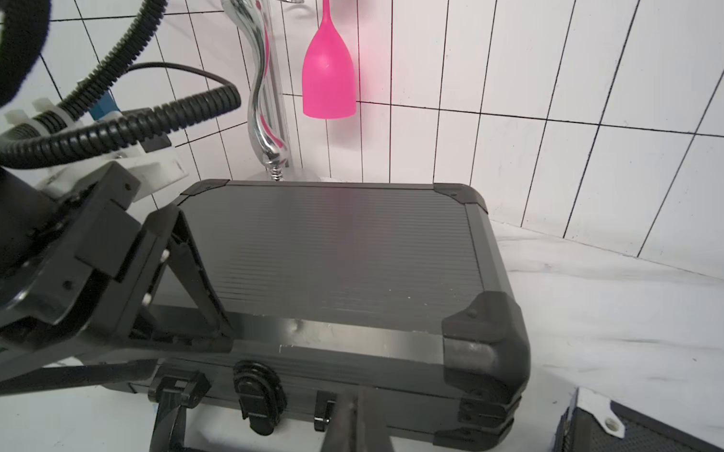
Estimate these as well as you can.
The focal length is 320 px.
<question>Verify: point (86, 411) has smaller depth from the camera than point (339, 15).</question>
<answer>yes</answer>
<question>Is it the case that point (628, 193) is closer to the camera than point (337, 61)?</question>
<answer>yes</answer>
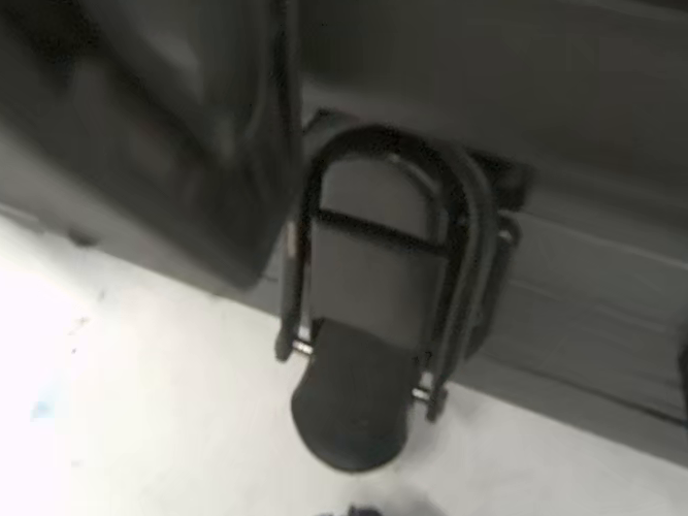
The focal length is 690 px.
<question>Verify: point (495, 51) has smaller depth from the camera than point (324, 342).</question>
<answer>yes</answer>
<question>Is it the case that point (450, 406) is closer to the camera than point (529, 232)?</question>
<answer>no</answer>
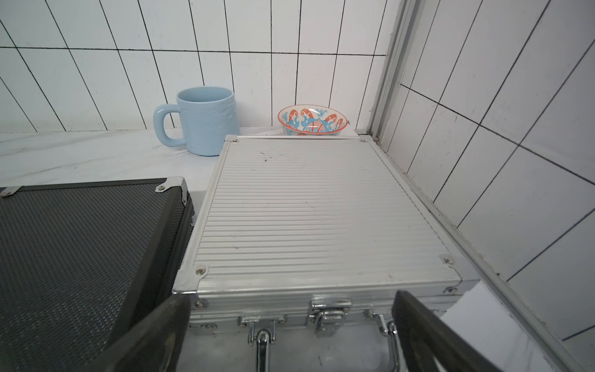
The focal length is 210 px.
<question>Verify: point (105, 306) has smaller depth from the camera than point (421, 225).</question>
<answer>yes</answer>
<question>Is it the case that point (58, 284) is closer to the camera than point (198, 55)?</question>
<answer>yes</answer>
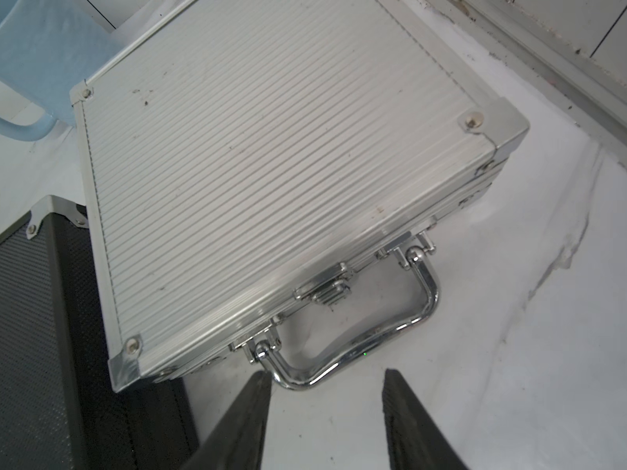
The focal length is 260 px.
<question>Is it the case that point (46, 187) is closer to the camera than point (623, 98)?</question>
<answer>no</answer>
